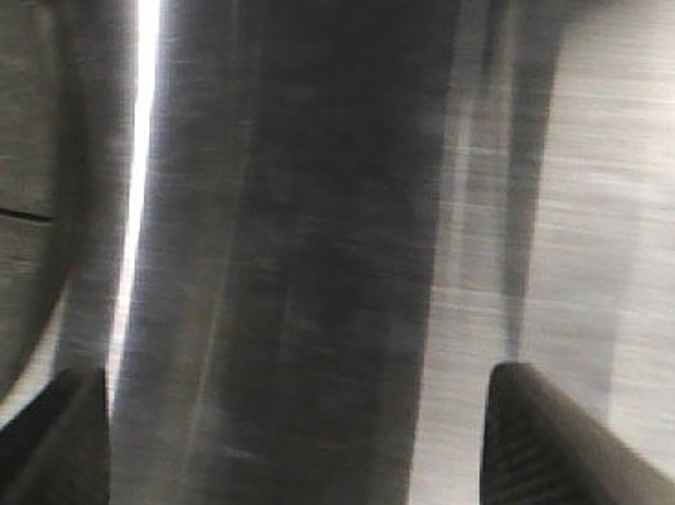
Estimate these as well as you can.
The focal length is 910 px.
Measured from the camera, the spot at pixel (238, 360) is 0.20 m away.
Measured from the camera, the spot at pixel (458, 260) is 0.20 m away.
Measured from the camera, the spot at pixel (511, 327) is 0.20 m away.
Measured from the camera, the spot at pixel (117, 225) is 0.20 m away.
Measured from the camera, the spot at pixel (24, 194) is 0.20 m away.
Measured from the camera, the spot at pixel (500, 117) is 0.19 m away.
